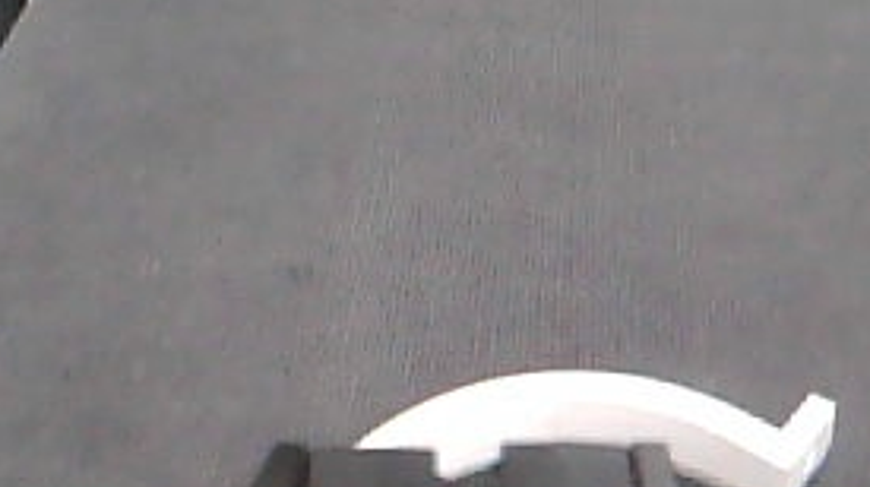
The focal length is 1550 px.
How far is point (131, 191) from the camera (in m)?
0.537
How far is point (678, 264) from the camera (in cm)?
49.4
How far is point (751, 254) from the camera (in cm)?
49.7
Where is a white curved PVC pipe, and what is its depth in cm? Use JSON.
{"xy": [732, 450], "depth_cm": 41.8}
